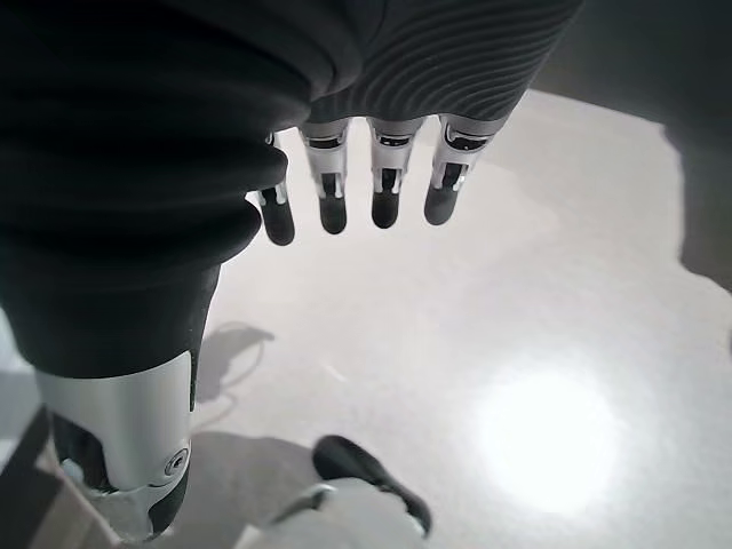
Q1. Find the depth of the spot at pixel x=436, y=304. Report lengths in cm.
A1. 60.8 cm

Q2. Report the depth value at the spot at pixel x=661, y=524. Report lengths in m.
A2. 0.479 m

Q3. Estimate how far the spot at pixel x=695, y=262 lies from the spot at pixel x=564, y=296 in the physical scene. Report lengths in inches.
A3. 8.5 in

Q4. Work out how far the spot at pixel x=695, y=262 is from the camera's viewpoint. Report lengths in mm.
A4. 564 mm

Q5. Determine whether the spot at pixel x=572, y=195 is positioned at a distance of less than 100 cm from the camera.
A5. yes

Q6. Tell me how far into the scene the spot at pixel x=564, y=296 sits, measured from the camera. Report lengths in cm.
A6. 58.0 cm

